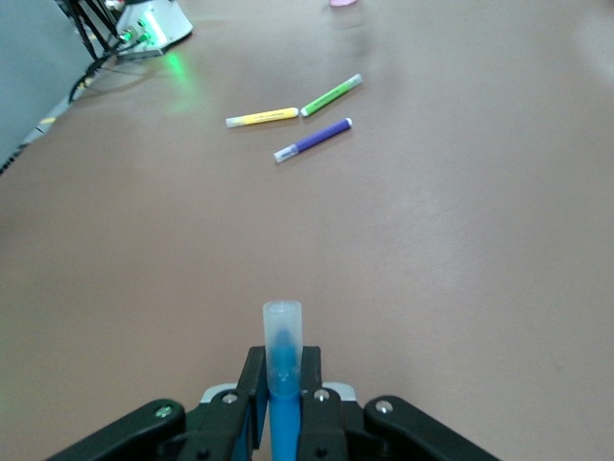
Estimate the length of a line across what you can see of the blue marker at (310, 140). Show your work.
Actual span: about 13.1 cm
Opposite edges: (275, 158), (351, 121)
Apparent span = sqrt((351 - 275)^2 + (158 - 121)^2) = 85 px
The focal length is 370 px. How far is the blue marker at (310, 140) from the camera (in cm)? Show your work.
Depth = focal length * actual span / apparent span = 370 * 13.1 / 85 = 57.0 cm
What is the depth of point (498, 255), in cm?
37.9
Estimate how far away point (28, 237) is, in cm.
58.7
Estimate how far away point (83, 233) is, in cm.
56.1
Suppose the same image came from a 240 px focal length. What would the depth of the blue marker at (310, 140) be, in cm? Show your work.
Depth = focal length * actual span / apparent span = 240 * 13.1 / 85 = 37.0 cm
